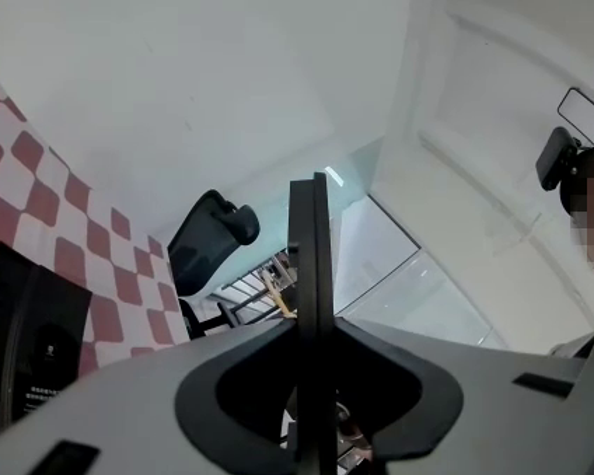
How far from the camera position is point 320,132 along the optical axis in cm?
131.8

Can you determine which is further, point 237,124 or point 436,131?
point 436,131

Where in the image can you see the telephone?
(25, 324)

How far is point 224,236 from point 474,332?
2.352 m

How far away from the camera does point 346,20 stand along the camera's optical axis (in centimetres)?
74.5

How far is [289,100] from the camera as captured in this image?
1024 millimetres

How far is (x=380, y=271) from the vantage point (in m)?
2.143

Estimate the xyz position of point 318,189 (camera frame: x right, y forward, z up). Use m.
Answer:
(0.013, 0.124, 0.029)

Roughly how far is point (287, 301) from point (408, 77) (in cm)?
295.7

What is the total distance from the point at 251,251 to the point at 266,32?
172.9cm

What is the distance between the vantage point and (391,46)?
96.3 centimetres

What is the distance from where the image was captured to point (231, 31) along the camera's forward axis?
623 mm

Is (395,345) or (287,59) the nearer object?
(395,345)

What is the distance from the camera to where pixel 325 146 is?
1.447 m

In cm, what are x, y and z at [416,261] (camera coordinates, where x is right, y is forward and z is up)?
(119.6, 194.1, -26.0)

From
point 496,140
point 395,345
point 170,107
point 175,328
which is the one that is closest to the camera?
point 395,345

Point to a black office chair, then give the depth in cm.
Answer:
(212, 237), 107.0 cm

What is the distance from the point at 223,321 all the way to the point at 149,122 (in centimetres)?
110.8

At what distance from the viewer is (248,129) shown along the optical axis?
1.065 m
